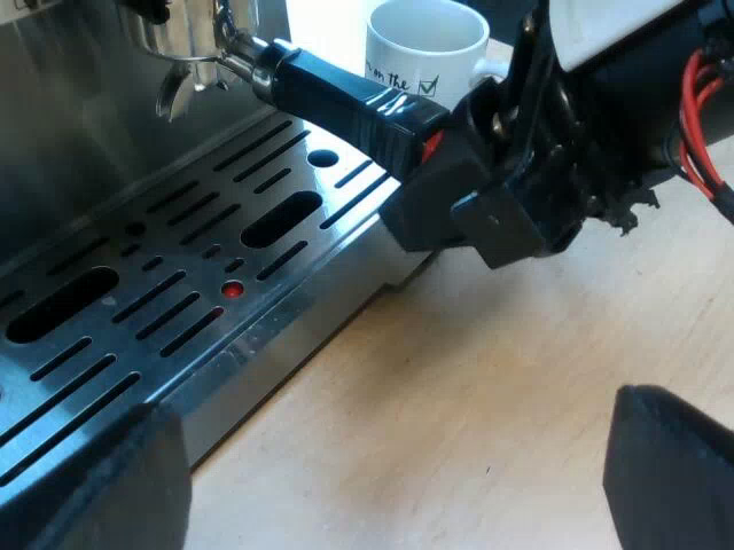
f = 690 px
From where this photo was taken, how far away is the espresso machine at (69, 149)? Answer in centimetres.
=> 33.6 cm or so.
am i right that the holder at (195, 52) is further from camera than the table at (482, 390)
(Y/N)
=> N.
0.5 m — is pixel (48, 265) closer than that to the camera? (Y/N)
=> Y.
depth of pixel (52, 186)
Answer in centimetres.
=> Roughly 33.8 cm.
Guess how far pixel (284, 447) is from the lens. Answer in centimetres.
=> Approximately 34.2 cm.
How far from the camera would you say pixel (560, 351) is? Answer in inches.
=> Around 15.6 in.
